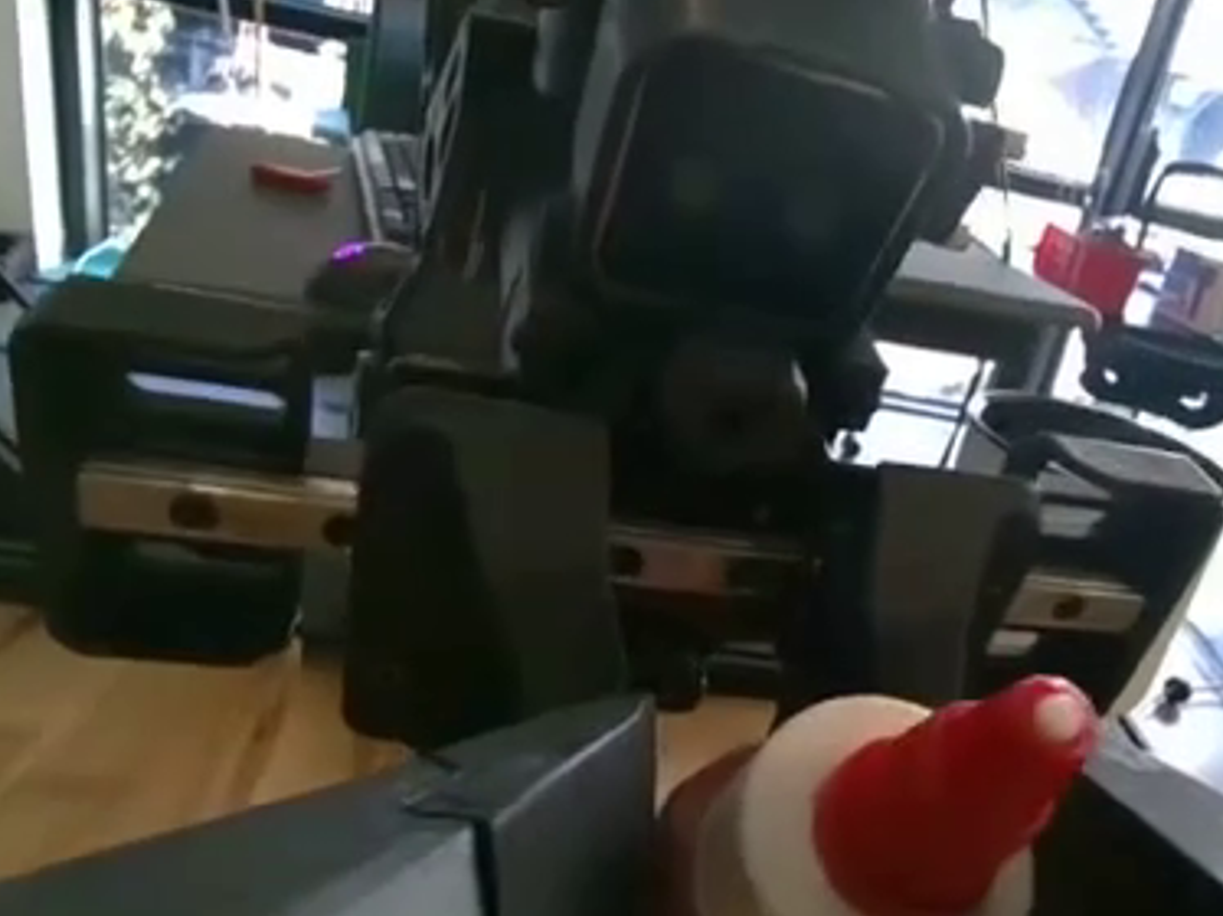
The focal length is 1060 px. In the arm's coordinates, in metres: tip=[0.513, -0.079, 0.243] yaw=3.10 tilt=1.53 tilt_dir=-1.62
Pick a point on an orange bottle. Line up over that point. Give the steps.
Orange bottle: at (845, 888)
Going straight down, the gripper lands: below the image
Offset right in the image ≈ -0.003 m
Offset up in the image ≈ -0.027 m (measured in the arm's xy plane; from this camera angle, the point appears above the landing spot)
Image right, in the arm's axes = (cos(yaw), sin(yaw)) = (cos(3.10), sin(3.10)) = (-0.999, 0.042)
Image up, in the arm's axes = (-sin(yaw), cos(yaw)) = (-0.042, -0.999)
Move = offset right · image right + offset up · image up = -0.003 · (-0.999, 0.042) + (-0.027) · (-0.042, -0.999) = (0.004, 0.027) m
Target = tip + move = (0.513, -0.079) + (0.004, 0.027) = (0.517, -0.052) m
Length of the move = √(0.004² + 0.027²) = 0.027 m
Lined up already (within 0.02 m)? 0.027 ≥ 0.02, so no
